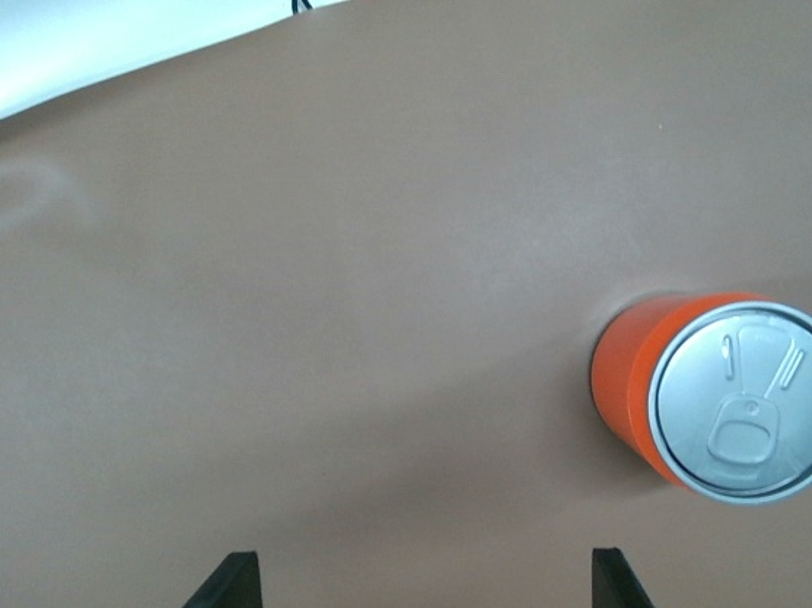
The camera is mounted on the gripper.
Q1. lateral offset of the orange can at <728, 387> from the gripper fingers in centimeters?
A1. About 22.9 cm right, I think.

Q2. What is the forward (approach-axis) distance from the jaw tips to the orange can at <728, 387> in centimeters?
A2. I'd say 29.5 cm.

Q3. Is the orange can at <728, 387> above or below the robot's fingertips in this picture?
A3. The orange can at <728, 387> appears above the robot's fingertips in the picture.

